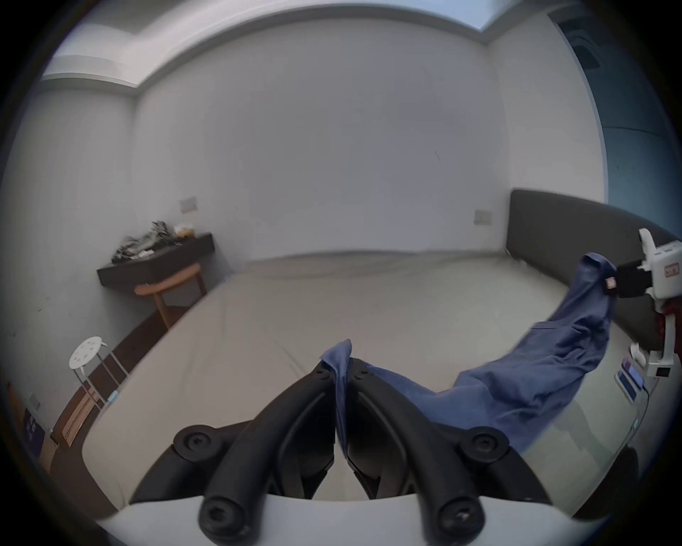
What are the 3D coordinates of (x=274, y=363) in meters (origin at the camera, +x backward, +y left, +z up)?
(-0.493, 0.181, -0.242)

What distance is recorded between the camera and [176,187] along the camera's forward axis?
1.138m

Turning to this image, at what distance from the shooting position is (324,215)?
1.254 meters

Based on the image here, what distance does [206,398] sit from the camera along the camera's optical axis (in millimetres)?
362

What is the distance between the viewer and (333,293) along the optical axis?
2.770ft

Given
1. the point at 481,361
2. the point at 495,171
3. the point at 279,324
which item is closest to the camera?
the point at 481,361

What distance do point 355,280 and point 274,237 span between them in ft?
2.250

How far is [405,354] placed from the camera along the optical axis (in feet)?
1.642

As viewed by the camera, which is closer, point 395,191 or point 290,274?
point 290,274

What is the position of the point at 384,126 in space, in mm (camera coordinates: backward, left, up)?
(-1023, -270, 920)

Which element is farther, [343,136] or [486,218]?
[486,218]

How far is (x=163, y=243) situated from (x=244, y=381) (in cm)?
132.8

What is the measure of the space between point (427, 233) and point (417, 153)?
0.539 metres

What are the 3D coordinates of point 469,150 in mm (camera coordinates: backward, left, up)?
(-1047, -884, 853)

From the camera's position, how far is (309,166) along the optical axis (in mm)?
1133

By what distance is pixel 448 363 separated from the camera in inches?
17.54

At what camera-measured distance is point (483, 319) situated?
0.582 m

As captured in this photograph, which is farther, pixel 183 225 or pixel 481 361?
pixel 183 225

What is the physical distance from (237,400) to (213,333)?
32.4cm

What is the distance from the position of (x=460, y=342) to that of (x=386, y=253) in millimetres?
842

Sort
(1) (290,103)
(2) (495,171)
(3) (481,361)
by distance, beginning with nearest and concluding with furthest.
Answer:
(3) (481,361), (1) (290,103), (2) (495,171)

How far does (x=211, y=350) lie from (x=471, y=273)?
1203 millimetres

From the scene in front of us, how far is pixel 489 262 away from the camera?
107.1 centimetres
